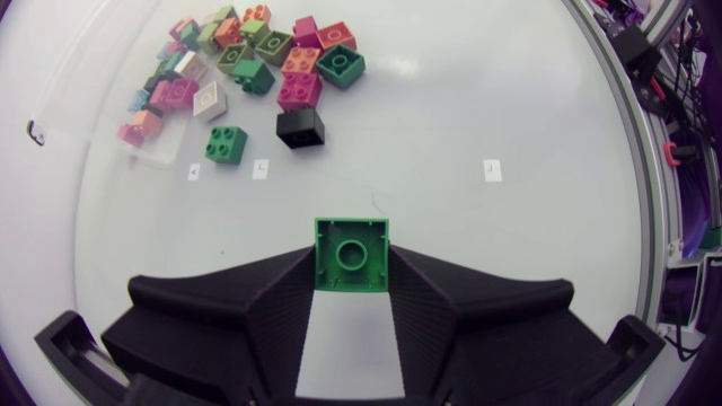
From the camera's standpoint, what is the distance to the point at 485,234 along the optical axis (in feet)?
0.579

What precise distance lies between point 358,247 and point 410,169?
10.6 centimetres

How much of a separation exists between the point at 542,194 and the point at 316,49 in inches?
9.94

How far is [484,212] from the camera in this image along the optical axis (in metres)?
0.180

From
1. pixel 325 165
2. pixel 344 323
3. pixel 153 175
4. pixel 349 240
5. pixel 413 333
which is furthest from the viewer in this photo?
pixel 153 175

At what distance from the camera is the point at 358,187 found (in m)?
0.201

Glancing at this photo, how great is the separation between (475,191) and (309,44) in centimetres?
20.5

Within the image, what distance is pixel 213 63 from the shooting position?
26.5cm

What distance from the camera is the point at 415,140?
203 mm

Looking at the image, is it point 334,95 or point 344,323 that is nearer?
point 344,323

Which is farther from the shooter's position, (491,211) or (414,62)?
(414,62)

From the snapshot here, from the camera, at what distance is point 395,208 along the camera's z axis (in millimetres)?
193

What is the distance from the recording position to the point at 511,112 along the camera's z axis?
0.196m

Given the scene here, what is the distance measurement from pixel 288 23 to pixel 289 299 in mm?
313

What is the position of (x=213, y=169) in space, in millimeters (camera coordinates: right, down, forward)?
(-136, -14, 229)

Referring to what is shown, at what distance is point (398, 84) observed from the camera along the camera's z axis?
21.9 centimetres

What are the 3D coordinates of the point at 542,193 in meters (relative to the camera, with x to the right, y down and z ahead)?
(0.164, 0.008, 0.175)

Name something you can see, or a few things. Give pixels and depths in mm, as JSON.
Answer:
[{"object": "green brick", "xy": [351, 254], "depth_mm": 111}]
